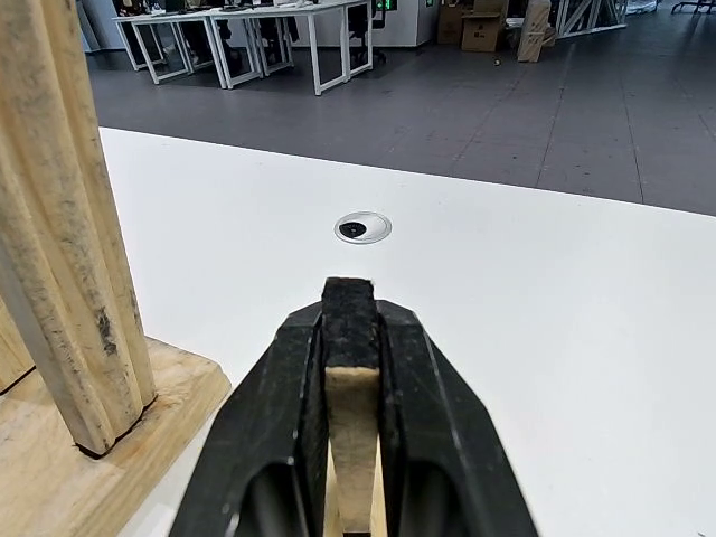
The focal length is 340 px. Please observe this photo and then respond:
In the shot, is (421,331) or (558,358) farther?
(558,358)

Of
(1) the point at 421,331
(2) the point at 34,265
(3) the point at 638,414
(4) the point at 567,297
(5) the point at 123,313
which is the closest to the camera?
(1) the point at 421,331

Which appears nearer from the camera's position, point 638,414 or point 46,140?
point 46,140

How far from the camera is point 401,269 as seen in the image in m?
0.296

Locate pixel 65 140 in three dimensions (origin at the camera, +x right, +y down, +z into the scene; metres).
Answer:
(-0.083, -0.043, 0.097)

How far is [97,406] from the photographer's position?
0.146 m

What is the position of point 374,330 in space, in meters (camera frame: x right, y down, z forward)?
(0.004, 0.009, 0.078)

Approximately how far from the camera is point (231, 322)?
263mm

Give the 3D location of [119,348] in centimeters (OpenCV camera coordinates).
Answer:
(-10.0, 2.5, 14.5)

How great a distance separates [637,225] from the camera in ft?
1.040

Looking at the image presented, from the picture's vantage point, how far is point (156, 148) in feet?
1.794

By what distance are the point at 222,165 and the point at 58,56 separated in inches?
16.75

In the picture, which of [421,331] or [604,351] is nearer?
[421,331]

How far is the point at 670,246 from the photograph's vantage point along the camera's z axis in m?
0.293

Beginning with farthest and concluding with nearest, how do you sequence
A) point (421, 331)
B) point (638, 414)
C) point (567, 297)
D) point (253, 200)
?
point (253, 200) → point (567, 297) → point (638, 414) → point (421, 331)

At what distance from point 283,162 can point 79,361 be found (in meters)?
0.401

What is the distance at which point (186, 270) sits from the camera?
316 millimetres

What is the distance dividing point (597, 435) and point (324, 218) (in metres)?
0.288

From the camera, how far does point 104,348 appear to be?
139 millimetres

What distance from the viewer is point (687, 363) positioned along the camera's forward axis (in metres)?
0.214

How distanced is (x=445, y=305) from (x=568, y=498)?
0.136 meters

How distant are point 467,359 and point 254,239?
0.234 m

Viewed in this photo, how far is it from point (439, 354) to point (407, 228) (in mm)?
281
